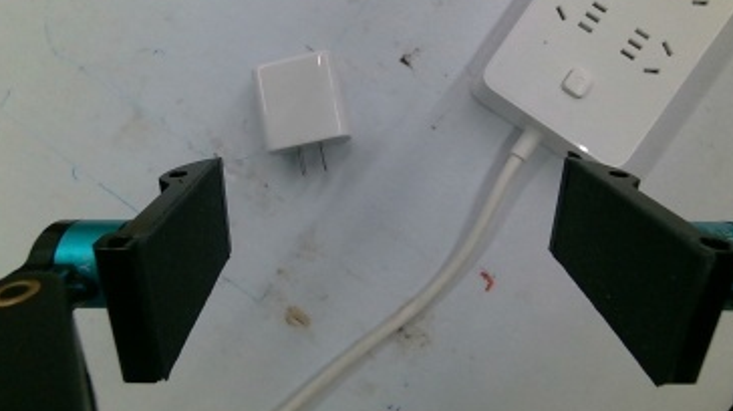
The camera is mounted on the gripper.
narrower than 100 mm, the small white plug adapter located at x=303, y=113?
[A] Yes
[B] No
[A]
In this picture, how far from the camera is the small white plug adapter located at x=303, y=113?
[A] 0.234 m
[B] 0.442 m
[A]
